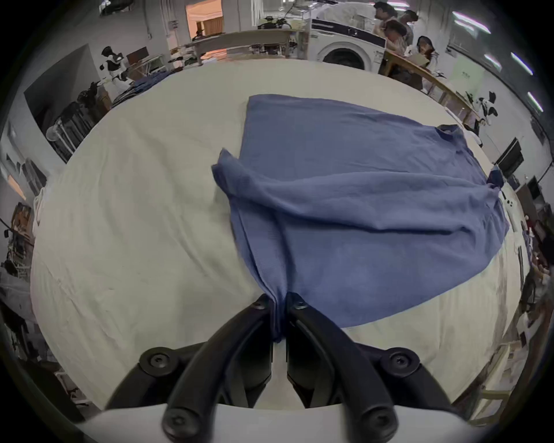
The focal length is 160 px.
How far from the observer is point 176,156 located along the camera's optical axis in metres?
0.170

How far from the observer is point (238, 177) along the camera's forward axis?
0.475ft

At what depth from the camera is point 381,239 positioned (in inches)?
6.20

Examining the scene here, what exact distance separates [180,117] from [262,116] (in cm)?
14.9

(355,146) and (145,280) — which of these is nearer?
(145,280)

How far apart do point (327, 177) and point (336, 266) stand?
0.290 feet

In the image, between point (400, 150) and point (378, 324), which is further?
point (400, 150)

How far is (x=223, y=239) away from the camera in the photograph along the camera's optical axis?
129 mm

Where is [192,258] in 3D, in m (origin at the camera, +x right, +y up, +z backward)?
(-0.069, -0.030, -0.121)

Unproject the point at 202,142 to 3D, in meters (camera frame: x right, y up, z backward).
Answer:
(-0.094, 0.100, -0.179)

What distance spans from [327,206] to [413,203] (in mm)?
132

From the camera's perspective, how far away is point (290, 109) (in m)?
0.212

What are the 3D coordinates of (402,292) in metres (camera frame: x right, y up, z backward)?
(0.137, -0.077, -0.135)

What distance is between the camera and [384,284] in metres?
0.139

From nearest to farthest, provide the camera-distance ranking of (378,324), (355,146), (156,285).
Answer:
(156,285)
(378,324)
(355,146)

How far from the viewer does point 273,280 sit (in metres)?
0.132

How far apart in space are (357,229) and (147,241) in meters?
0.212

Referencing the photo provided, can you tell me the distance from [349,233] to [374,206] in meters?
0.047

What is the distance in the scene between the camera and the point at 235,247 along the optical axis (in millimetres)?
127

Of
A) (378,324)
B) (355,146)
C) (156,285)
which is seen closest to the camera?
(156,285)

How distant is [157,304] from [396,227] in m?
0.253

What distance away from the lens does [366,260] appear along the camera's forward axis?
14.8cm
